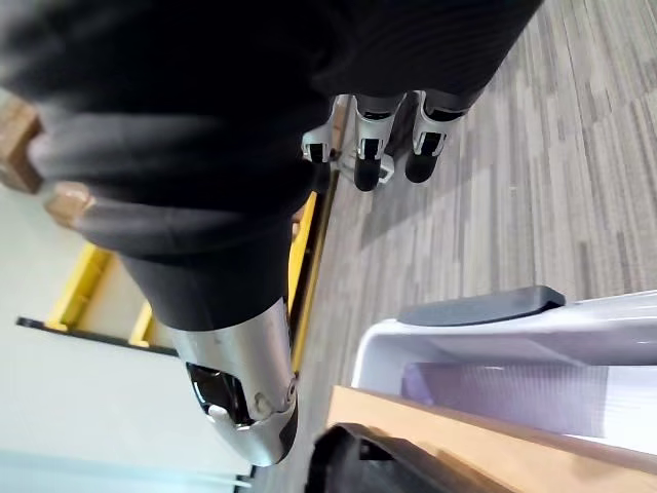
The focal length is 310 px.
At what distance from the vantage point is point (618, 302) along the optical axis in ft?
0.513

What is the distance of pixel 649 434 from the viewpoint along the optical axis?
16.0 centimetres

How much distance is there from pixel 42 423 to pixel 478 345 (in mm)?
2381

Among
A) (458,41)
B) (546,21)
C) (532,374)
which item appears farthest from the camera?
(546,21)

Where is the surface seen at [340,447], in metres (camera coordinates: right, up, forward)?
(0.012, -0.126, 0.204)

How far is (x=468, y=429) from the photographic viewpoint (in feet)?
0.550

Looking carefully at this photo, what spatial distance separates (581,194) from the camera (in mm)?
685

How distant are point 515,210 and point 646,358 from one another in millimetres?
766

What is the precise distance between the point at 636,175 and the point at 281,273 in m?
0.841

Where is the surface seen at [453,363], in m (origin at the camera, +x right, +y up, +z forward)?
(0.127, -0.103, 0.301)

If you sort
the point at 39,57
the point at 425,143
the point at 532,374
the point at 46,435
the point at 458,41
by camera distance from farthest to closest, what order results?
the point at 46,435 → the point at 532,374 → the point at 425,143 → the point at 458,41 → the point at 39,57

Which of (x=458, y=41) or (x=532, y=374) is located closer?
(x=458, y=41)

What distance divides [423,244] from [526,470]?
1025 millimetres

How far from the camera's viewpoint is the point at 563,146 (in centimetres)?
75.7

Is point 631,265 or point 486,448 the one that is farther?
point 631,265

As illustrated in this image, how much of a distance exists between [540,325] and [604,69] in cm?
89.4

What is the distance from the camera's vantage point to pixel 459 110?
0.390ft

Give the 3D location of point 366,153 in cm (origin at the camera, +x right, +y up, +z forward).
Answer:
(2.5, 5.9, 17.5)

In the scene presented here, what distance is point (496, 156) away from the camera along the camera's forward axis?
941mm

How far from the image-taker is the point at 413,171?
6.83 inches

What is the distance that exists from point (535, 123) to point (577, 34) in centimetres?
24.6

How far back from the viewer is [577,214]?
680 millimetres

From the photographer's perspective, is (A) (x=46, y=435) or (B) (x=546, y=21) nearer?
(B) (x=546, y=21)
